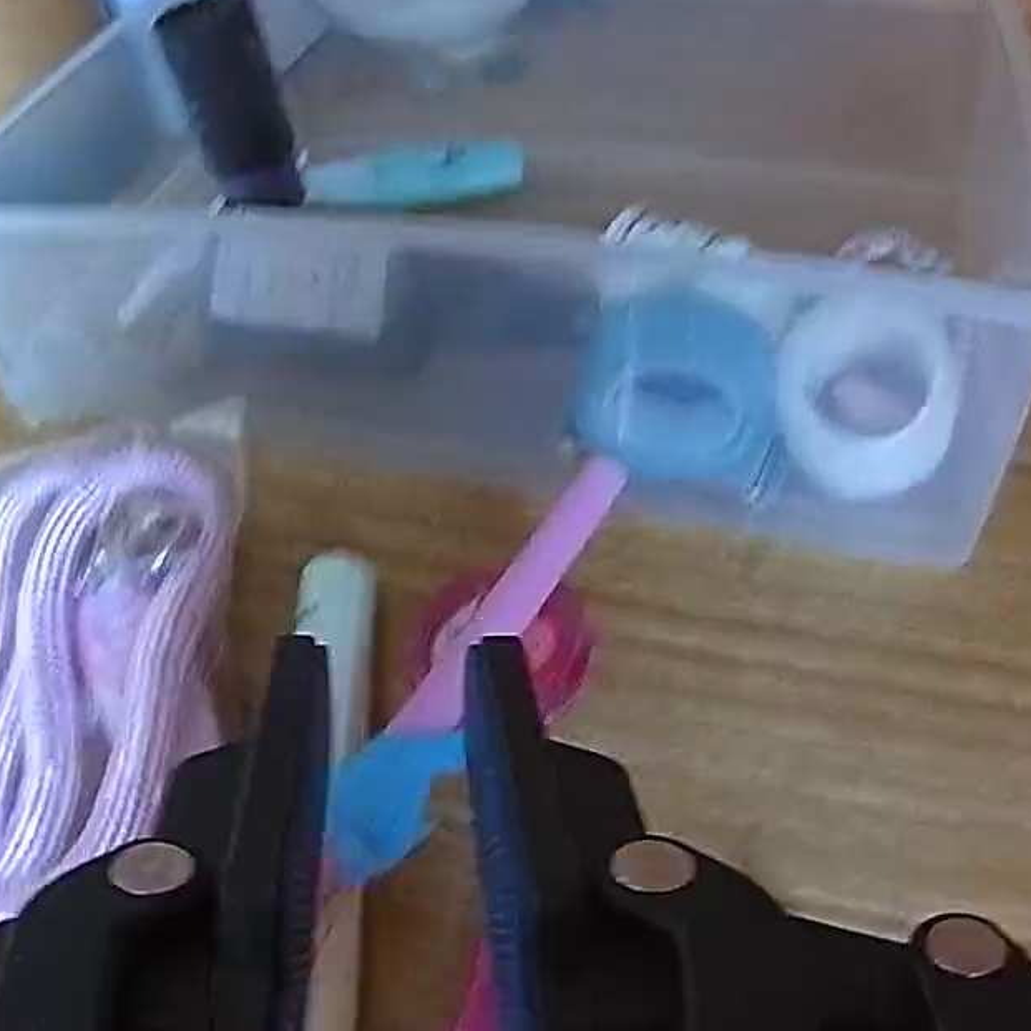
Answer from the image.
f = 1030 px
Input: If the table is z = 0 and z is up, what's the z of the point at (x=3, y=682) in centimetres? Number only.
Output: 1.9
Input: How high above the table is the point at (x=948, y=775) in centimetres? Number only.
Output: 0.0
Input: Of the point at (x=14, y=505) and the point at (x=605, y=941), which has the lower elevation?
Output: point at (x=14, y=505)
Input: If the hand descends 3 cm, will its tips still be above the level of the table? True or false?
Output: True
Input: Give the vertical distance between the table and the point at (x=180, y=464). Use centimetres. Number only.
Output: 2.7
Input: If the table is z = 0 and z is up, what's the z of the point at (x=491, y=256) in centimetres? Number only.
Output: 7.1
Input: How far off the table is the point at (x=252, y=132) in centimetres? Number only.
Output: 6.1
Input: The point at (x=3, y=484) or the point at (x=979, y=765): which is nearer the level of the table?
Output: point at (x=979, y=765)
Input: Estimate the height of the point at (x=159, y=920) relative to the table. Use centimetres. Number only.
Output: 10.3
